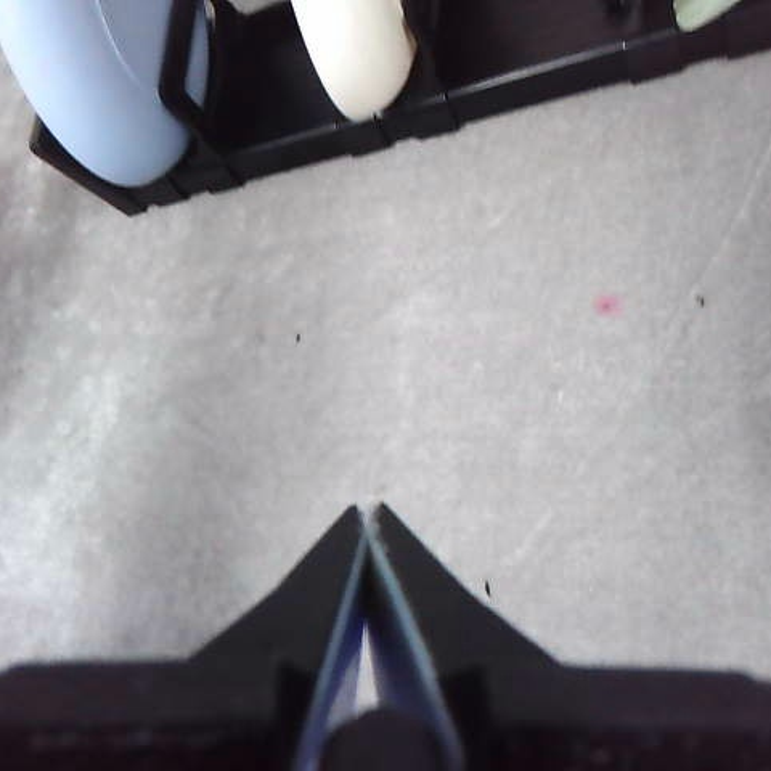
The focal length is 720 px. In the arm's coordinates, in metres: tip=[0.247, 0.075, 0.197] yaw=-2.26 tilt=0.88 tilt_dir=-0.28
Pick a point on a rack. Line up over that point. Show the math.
Rack: at (492, 57)
Going straight down, the gripper lands at: (569, 621)
Error right in the picture ≈ -0.008 m
Error up in the picture ≈ 0.280 m
Picture right, in the arm's axes = (cos(yaw), sin(yaw)) = (cos(-2.26), sin(-2.26)) = (-0.636, -0.772)
Picture up, in the arm's axes = (-sin(yaw), cos(yaw)) = (0.772, -0.636)
Move = error right × picture right + error up × picture up = -0.008 × (-0.636, -0.772) + 0.280 × (0.772, -0.636) = (0.221, -0.172) m
New position = tip + move = (0.247, 0.075) + (0.221, -0.172) = (0.468, -0.097) m
Distance to move = √(0.221² + (-0.172)²) = 0.280 m
Lined up to begin with (within 0.02 m)? 0.280 ≥ 0.02, so no
